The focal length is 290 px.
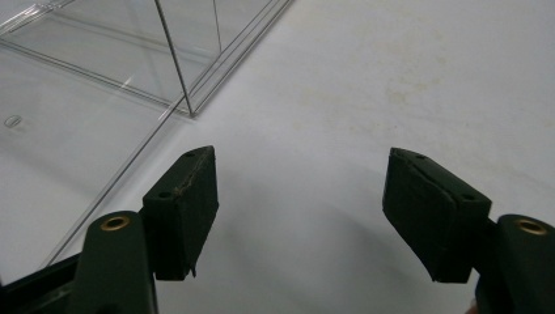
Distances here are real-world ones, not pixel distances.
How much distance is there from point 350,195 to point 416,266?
3.7 cm

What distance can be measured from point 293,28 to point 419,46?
3.35 inches

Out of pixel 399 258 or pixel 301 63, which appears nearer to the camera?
pixel 399 258

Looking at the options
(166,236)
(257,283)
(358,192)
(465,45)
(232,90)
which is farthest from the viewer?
(465,45)

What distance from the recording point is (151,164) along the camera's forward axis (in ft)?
0.43

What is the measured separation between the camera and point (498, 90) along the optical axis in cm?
16.6

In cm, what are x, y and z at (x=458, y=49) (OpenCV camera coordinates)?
(12.1, -7.2, 18.8)

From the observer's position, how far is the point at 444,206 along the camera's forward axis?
0.07 metres

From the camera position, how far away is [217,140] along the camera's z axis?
0.459 feet

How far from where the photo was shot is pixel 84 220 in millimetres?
116

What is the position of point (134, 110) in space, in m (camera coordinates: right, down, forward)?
(-0.076, -0.024, 0.150)

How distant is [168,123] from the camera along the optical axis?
0.477 ft

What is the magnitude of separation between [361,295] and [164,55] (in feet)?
0.55

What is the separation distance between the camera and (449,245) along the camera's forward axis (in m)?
0.07

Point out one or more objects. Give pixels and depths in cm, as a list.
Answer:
- drawer (97, 97): 15.5 cm

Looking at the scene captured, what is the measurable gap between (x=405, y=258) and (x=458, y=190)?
0.05m

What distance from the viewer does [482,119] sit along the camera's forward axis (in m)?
0.15
